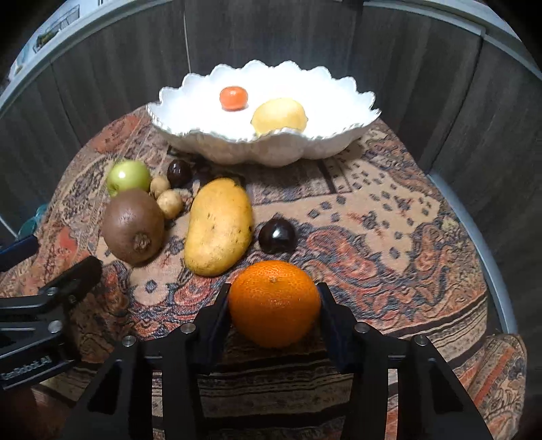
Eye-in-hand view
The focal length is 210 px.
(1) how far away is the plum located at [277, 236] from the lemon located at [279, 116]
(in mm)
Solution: Estimated: 128 mm.
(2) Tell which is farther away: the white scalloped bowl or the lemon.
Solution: The more distant is the lemon.
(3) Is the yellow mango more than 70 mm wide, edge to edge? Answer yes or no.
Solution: no
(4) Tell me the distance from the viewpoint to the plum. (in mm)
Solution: Roughly 146 mm.
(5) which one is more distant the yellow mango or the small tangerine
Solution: Farther: the small tangerine
